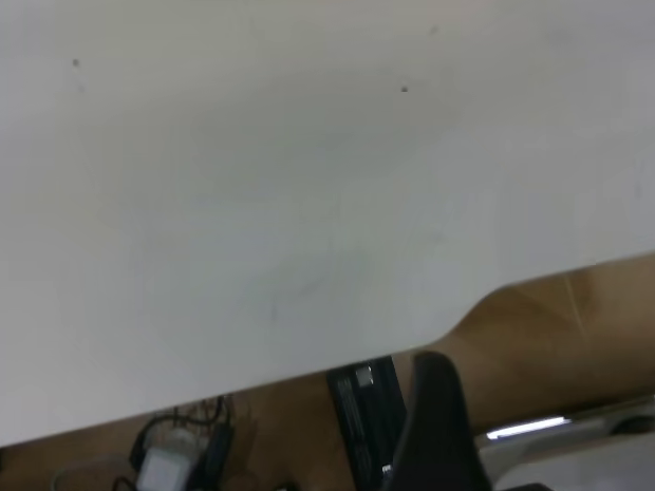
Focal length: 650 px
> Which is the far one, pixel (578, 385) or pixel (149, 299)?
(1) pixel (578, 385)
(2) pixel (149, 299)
(1)
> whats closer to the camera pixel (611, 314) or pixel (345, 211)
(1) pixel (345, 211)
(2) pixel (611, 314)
(1)
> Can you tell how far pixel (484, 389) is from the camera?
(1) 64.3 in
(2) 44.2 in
(2)
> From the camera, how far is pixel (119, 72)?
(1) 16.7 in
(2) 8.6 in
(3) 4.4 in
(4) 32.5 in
(1)
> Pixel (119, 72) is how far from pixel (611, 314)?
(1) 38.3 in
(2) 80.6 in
(1)
